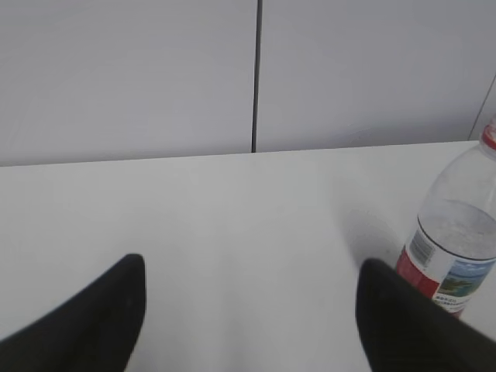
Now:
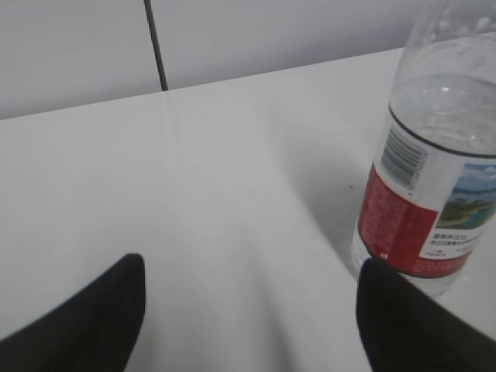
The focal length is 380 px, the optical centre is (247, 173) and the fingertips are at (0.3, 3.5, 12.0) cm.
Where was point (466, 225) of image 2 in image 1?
[455, 294]
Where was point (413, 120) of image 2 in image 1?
[430, 229]
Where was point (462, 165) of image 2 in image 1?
[453, 260]
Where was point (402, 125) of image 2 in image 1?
[423, 231]
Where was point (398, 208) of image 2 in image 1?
[416, 276]
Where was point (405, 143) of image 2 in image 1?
[424, 241]
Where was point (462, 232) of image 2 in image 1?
[453, 297]
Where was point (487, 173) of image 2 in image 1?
[467, 267]
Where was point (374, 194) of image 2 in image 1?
[403, 264]
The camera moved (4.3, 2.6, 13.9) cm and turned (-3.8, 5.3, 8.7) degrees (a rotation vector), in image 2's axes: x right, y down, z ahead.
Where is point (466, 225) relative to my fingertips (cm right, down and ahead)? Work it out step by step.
Match in image 1: (455, 294)
Lens distortion: small
Corrected for the turn = (455, 294) rotated by (3.8, -5.3, -8.7) degrees = (422, 234)
Parallax in x = 422 - 466 = -44 px
Pixels from centre = 422 - 247 = 175 px
Depth = (focal length * move right - pixels from centre * move ahead) / parallax = (380 * 4.3 - 175 * 13.9) / (-44) = (1634 - 2432.5) / (-44) = -798.5 / (-44) = 18.1 cm
Right of the camera ≈ 10.2 cm
Down from the camera ≈ 2.5 cm
From the fingertips = (right, down, depth) - fingertips = (10.2, 2.5, 18.1) - (0.3, 3.5, 12.0) = (9.9, -1.0, 6.1) cm
Between the fingers? no
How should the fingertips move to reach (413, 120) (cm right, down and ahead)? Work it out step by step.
Match in image 1: (430, 229)
Lens distortion: small
Corrected for the turn = (430, 229) rotated by (3.8, -5.3, -8.7) degrees = (392, 177)
Parallax in y = 177 - 120 = 57 px
Pixels from centre = 177 - 173 = 4 px
Depth = (focal length * move down - pixels from centre * move ahead) / parallax = (380 * 2.6 - 4 * 13.9) / 57 = (988 - 55.6) / 57 = 932.4 / 57 = 16.4 cm
Right of the camera = (x - centre x) * depth / focal length = (413 - 247) * 16.4 / 380 = 7.2 cm
Down from the camera = (y - centre y) * depth / focal length = (120 - 173) * 16.4 / 380 = -2.3 cm
From the fingertips = (right, down, depth) - fingertips = (7.2, -2.3, 16.4) - (0.3, 3.5, 12.0) = (6.9, -5.8, 4.4) cm
Between the fingers? no
